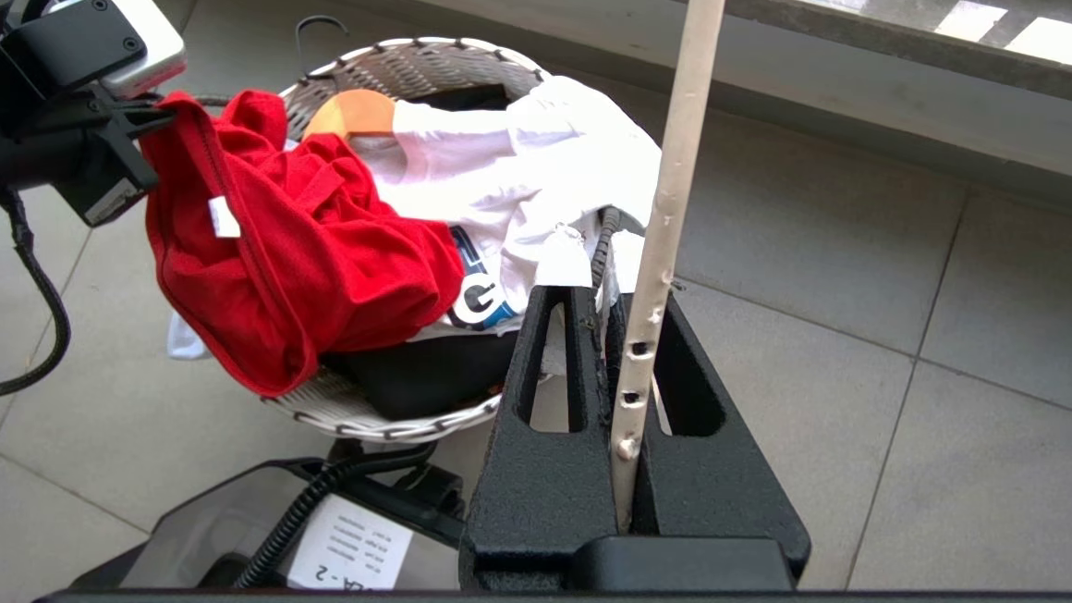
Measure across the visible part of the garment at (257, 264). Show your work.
True size: about 19.1 cm
Edges: (199, 336), (351, 150)
Apparent size = sqrt((351 - 199)^2 + (336 - 150)^2) = 240 px
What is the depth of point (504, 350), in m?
0.488
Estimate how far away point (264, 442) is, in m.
0.853
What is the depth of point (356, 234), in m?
0.436
